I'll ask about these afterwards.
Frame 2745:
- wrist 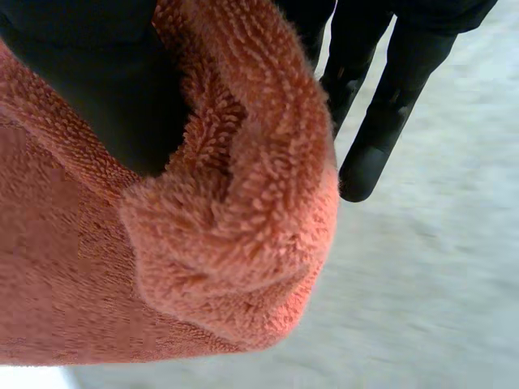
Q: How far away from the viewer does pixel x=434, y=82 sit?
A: 0.623 m
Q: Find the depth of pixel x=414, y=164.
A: 0.568 m
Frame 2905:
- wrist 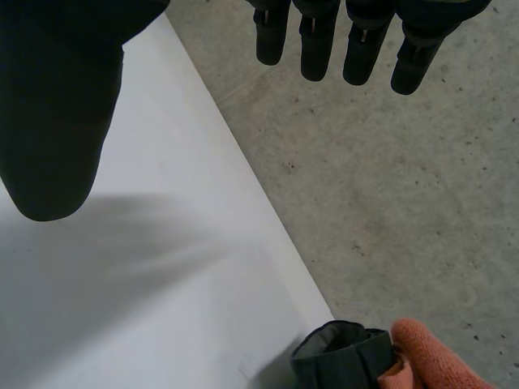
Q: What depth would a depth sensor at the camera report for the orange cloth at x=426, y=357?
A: 0.249 m
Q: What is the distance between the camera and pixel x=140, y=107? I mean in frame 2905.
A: 0.366 m
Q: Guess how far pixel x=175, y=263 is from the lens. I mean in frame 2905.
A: 0.272 m
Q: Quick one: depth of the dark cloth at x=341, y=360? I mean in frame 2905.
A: 0.220 m
